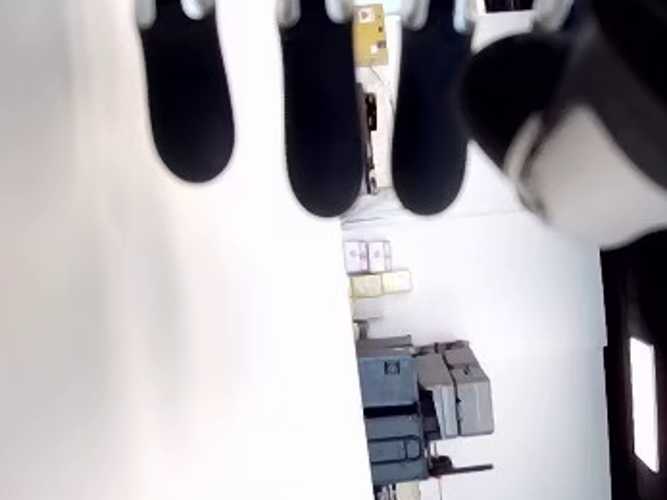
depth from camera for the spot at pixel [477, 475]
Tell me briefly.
The distance from the camera to the spot at pixel [477, 475] is 386.1 centimetres.
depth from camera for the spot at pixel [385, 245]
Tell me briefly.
The distance from the camera to the spot at pixel [385, 245] is 382.5 centimetres.
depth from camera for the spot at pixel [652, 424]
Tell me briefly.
The distance from the camera to the spot at pixel [652, 424] is 329.8 centimetres.
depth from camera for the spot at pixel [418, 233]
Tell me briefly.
The distance from the camera to the spot at pixel [418, 233] is 380.1 centimetres.
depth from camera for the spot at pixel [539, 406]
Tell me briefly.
The distance from the camera to the spot at pixel [539, 406] is 378.2 centimetres.
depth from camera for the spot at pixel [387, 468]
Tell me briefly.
The distance from the camera to the spot at pixel [387, 468] is 335.0 centimetres.
